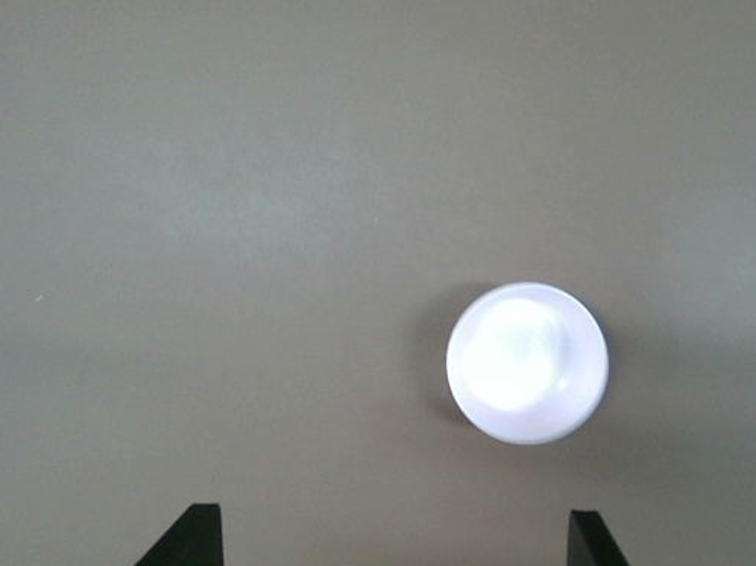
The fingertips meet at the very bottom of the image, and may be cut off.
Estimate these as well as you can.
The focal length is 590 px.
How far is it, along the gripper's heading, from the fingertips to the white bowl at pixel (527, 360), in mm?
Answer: 308 mm along the approach axis.
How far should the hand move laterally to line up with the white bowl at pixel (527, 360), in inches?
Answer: For the white bowl at pixel (527, 360): 3.4 in right.
